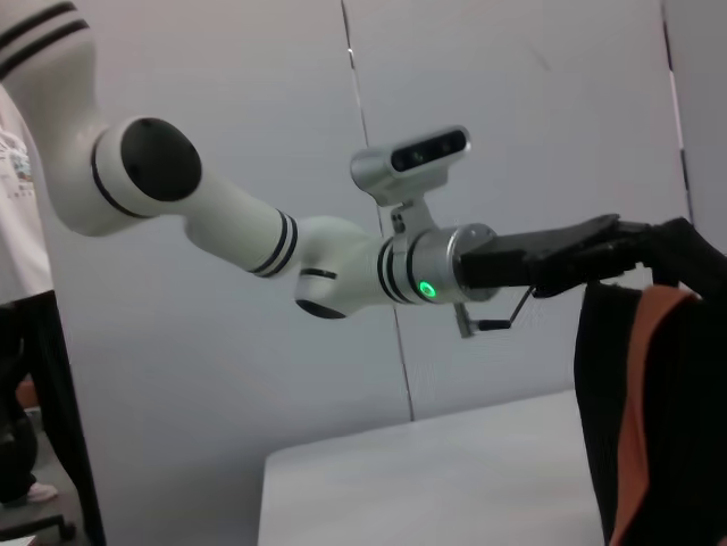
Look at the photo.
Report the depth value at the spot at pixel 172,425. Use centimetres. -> 87.9 cm
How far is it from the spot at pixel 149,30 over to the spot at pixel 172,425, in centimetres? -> 49.2 cm
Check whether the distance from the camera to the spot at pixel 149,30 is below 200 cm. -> yes
